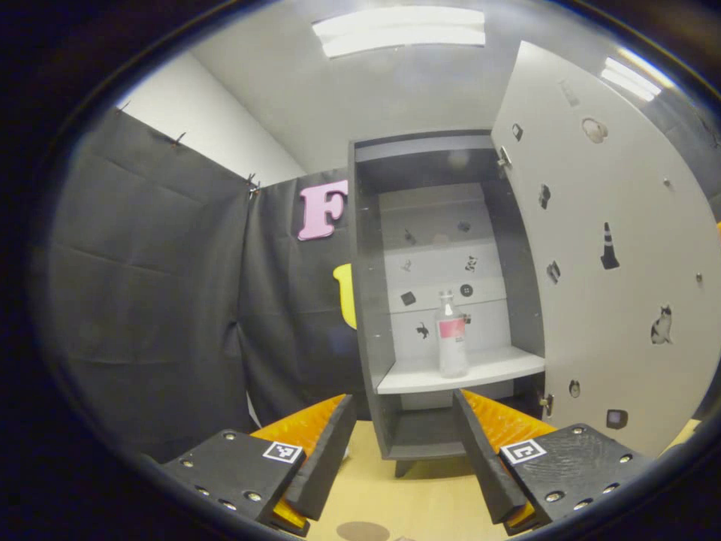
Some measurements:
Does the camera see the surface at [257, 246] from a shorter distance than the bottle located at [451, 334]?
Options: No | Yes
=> No
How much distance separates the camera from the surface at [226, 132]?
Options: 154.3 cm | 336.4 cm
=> 154.3 cm
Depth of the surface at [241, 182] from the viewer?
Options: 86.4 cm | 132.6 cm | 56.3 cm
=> 132.6 cm
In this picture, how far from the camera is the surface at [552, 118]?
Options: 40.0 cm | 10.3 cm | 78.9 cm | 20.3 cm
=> 20.3 cm
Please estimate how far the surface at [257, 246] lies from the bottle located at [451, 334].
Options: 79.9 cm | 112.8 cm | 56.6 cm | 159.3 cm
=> 112.8 cm
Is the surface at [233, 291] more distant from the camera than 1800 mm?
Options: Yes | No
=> No
